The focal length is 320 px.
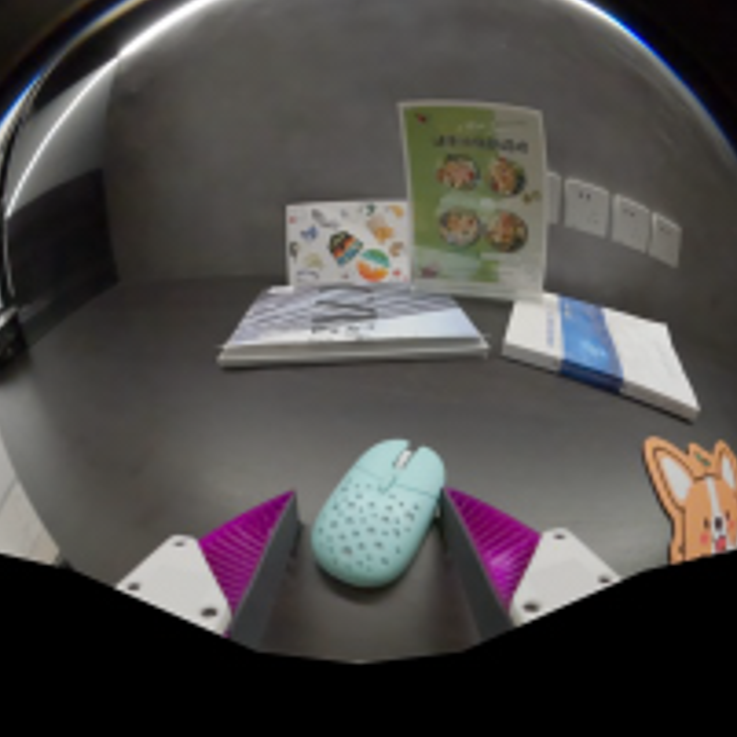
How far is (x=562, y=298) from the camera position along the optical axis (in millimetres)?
456

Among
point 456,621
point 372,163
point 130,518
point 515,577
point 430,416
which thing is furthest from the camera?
point 372,163

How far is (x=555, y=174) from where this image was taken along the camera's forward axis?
39.0cm

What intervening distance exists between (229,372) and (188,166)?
56.6 cm

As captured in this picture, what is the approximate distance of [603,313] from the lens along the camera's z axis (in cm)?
41.2

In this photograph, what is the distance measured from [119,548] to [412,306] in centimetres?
44.0

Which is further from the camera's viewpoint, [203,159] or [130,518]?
[203,159]

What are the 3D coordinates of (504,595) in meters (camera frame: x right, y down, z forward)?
(0.039, 0.065, 0.068)

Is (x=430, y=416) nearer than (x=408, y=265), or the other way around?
(x=430, y=416)

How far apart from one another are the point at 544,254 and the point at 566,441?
306mm

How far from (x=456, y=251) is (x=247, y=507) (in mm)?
432

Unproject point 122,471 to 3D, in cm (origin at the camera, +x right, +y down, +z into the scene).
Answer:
(-21.1, 8.8, 20.4)

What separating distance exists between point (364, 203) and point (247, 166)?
266mm

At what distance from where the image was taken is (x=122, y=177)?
1.861ft

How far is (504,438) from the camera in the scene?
24.5 centimetres

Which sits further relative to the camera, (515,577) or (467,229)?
(467,229)

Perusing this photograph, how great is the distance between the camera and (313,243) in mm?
521

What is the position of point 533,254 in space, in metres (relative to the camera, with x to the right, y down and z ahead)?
(0.248, -0.171, 0.414)

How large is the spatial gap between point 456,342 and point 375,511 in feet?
0.796

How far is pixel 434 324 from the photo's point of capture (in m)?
0.390

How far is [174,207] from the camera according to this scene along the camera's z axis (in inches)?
23.36

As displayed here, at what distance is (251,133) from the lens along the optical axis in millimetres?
474

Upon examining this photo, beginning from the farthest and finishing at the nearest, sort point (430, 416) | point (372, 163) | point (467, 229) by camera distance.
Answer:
point (372, 163) > point (467, 229) > point (430, 416)
